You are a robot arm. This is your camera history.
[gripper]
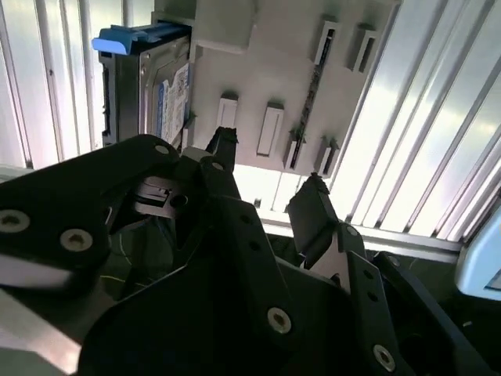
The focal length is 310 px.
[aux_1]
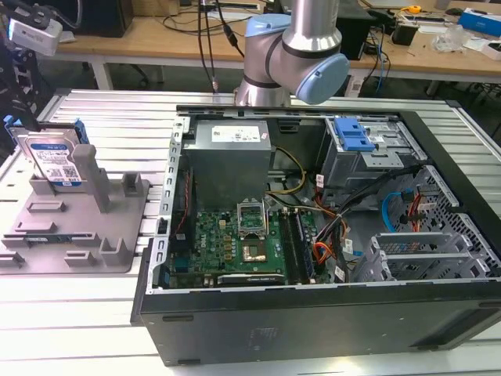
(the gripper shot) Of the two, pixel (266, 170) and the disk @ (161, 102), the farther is pixel (266, 170).
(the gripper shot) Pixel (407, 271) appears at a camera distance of 11 centimeters.
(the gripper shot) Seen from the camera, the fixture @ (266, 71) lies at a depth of 30 centimeters.
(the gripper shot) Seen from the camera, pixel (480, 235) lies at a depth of 37 centimeters.
